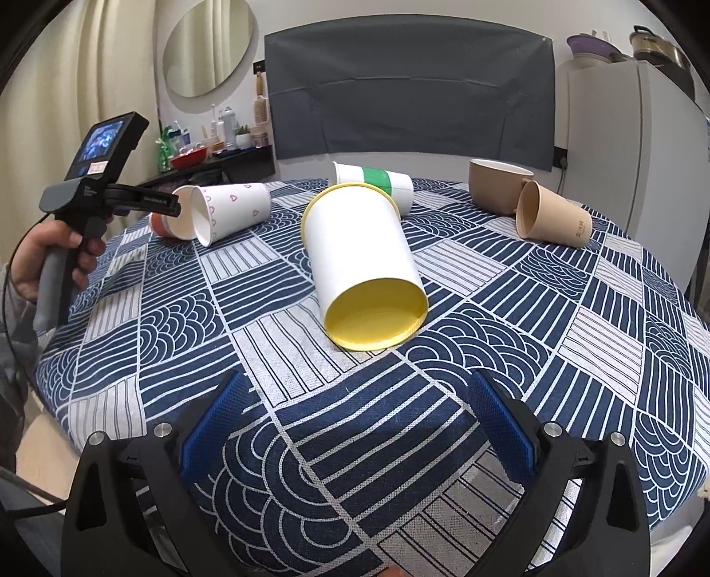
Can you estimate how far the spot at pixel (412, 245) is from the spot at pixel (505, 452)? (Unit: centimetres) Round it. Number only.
21
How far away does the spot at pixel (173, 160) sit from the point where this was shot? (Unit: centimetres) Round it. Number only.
82
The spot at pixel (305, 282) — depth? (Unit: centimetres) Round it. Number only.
21
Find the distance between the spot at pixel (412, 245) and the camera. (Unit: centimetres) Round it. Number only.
26
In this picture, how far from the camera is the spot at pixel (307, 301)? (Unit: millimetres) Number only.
192
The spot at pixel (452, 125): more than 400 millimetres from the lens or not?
yes
